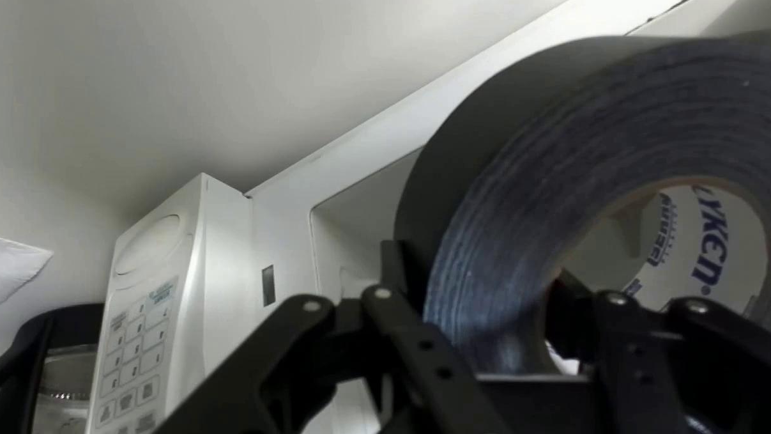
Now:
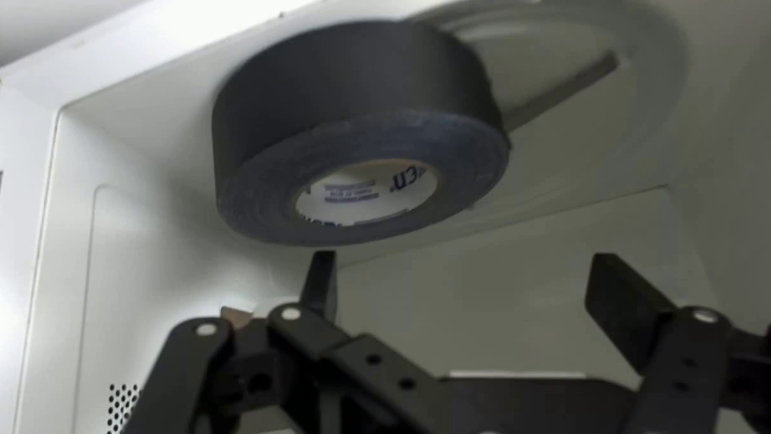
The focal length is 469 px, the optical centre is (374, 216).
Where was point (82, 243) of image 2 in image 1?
hidden
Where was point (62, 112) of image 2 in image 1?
[312, 211]
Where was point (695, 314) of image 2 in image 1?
on the gripper
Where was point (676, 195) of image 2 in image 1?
out of view
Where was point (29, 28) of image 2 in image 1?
[265, 156]
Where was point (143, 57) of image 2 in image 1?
[379, 156]
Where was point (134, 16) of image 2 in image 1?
[365, 127]
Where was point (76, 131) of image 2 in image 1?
[320, 226]
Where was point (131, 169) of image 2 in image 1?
[353, 253]
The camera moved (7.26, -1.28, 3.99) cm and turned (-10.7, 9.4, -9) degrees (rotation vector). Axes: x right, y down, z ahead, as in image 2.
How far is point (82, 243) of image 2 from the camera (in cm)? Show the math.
Same point in image 1: hidden, so can't triangulate
Depth by eye ≈ 22.4 cm
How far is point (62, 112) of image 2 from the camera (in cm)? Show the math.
Same point in image 1: (312, 211)
Lens distortion: small
Corrected for the turn = (312, 211) rotated by (10.7, -9.4, 9) degrees = (238, 104)
Disparity in x = 238 − 62 = 176 px
Pixels from centre = 238 − 374 = -136 px
Depth = (focal length × move right − pixels from centre × move ahead) / disparity = (469 × 7.26 − (-136) × 3.99) / 176 = (3404.94 − (-542.64)) / 176 = 3947.58 / 176 = 22.4 cm
